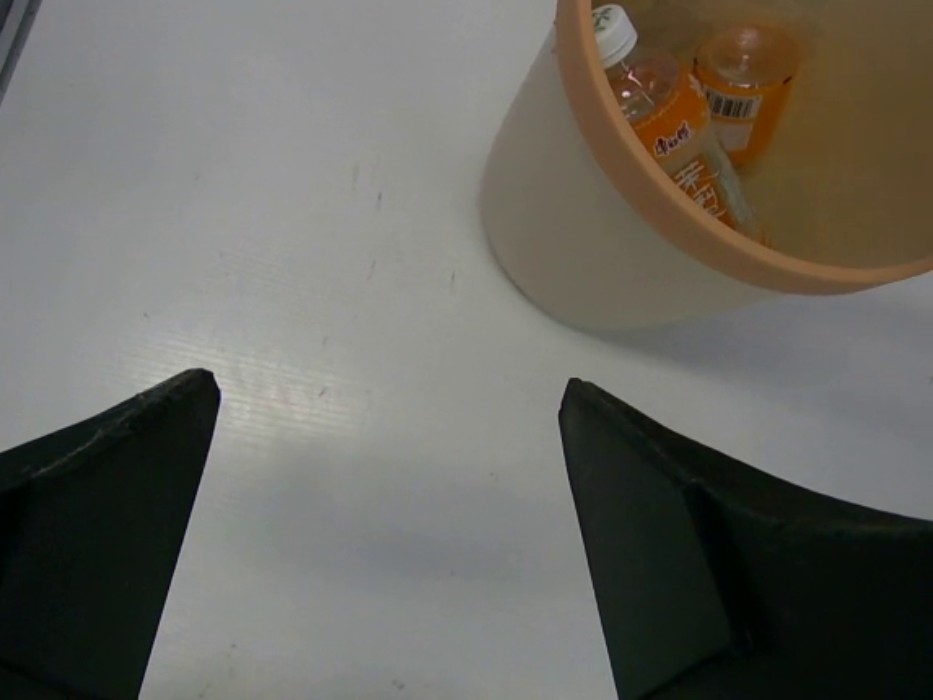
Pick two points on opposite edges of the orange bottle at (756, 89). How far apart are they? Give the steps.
Physical size ≈ 7.5 cm
Opposite edges: (734, 28), (773, 134)
Size in the image = sqrt((773 - 734)^2 + (134 - 28)^2) = 113 px
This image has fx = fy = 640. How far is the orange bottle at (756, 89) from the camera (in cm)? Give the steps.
Depth = focal length * physical size / size in the image = 640 * 7.5 / 113 = 42.5 cm
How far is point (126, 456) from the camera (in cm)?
10.3
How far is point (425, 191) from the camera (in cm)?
51.6
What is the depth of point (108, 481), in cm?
9.6
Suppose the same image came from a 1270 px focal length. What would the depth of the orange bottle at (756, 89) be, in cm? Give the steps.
Depth = focal length * physical size / size in the image = 1270 * 7.5 / 113 = 84.3 cm
